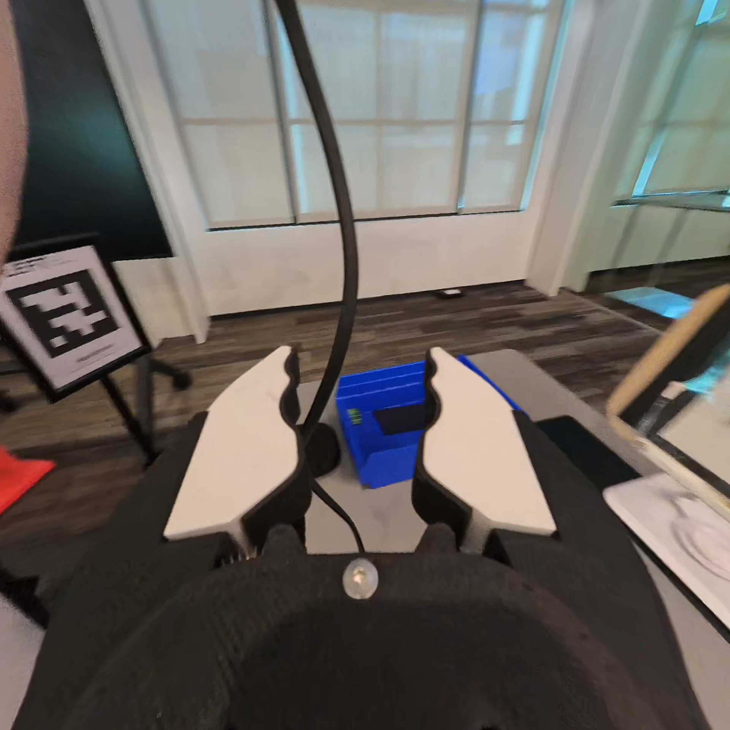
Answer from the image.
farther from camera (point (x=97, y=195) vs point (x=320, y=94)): point (x=97, y=195)
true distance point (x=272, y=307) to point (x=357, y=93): 6.0 ft
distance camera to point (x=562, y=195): 9.4 ft
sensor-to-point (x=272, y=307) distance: 9.5 ft
